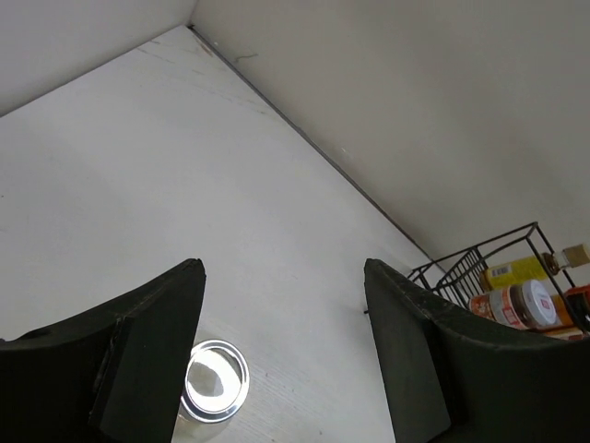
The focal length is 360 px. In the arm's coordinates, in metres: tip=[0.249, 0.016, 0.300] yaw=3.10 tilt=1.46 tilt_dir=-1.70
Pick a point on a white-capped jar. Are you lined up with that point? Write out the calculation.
White-capped jar: at (216, 388)
Spot straight below the gripper: (115, 368)
Error right in the image ~ 0.065 m
Error up in the image ~ -0.023 m
Image right, in the arm's axes = (cos(yaw), sin(yaw)) = (cos(3.10), sin(3.10)) = (-0.999, 0.042)
Image up, in the arm's axes = (-sin(yaw), cos(yaw)) = (-0.042, -0.999)
Move = error right * image right + error up * image up = 0.065 * (-0.999, 0.042) + (-0.023) * (-0.042, -0.999) = (-0.064, 0.026) m
Goal = tip + move = (0.249, 0.016) + (-0.064, 0.026) = (0.185, 0.042) m
Length of the move = sqrt((-0.064)**2 + 0.026**2) = 0.069 m
Lined up (within 0.02 m)? 0.069 >= 0.02, so no
